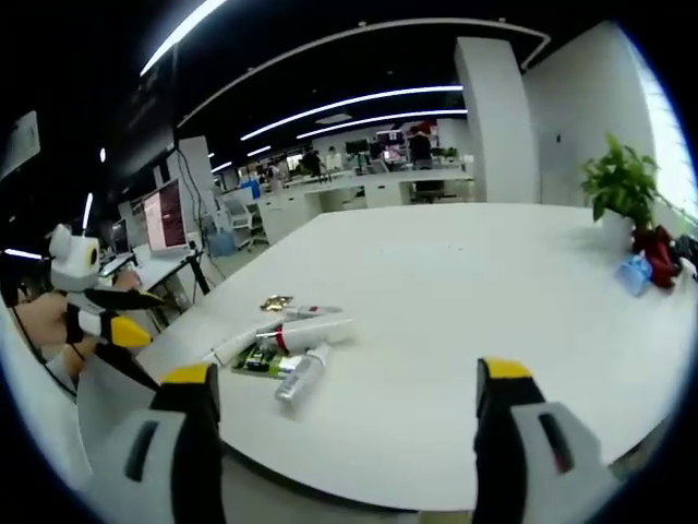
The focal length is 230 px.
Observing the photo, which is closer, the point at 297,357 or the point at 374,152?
the point at 297,357

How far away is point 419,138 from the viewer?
354.0cm

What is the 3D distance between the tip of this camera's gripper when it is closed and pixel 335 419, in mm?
173

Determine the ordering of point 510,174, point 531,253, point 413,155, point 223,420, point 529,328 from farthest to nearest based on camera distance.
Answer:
point 413,155, point 510,174, point 531,253, point 529,328, point 223,420

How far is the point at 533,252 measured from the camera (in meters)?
0.47

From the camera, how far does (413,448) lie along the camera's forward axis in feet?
0.58

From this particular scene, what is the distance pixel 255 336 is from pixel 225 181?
19.603 ft

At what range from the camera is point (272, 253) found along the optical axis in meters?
0.83

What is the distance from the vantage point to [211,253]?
338.7cm

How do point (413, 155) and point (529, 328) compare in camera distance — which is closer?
point (529, 328)

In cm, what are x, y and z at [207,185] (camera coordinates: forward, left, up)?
(402.1, 295.2, 161.5)

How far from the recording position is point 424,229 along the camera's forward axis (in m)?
0.77

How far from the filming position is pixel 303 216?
9.288 ft

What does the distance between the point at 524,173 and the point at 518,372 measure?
293.8 centimetres

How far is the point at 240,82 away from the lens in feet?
8.01

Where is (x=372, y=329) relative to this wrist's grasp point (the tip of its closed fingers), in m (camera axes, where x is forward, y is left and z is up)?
(0.247, -0.032, -0.060)

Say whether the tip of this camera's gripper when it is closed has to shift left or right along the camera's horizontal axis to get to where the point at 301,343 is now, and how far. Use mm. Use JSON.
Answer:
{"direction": "left", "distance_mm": 83}

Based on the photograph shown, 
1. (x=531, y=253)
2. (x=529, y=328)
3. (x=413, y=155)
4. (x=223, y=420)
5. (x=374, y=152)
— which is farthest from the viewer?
(x=374, y=152)

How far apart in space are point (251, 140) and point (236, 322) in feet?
19.54

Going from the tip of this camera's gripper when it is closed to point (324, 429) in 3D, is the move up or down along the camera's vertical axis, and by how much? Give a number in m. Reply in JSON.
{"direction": "down", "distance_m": 0.145}

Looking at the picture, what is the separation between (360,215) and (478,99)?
2142 millimetres

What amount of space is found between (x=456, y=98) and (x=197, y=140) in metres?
6.20

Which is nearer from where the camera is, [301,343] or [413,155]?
[301,343]

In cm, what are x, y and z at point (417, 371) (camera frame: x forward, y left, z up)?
(27.5, -9.5, -15.0)

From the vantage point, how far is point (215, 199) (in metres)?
3.41

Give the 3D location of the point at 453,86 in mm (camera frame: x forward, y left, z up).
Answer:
(3242, -2143, 3518)

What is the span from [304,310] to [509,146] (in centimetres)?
275.7
